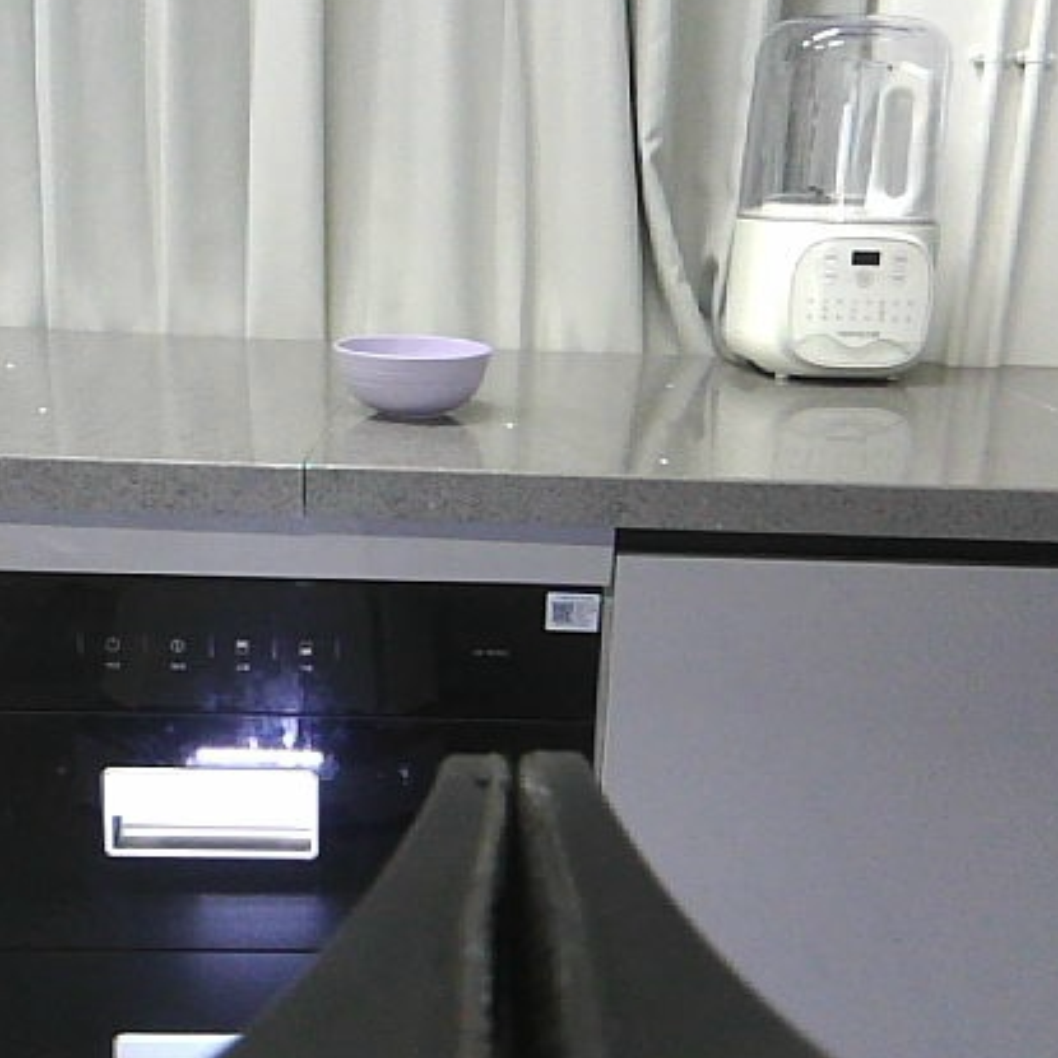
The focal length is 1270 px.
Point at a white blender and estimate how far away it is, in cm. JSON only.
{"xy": [829, 279], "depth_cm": 129.5}
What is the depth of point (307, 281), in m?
1.488
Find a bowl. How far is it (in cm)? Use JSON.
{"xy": [398, 373], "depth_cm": 102.3}
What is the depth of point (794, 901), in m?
1.024
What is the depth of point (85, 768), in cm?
97.6
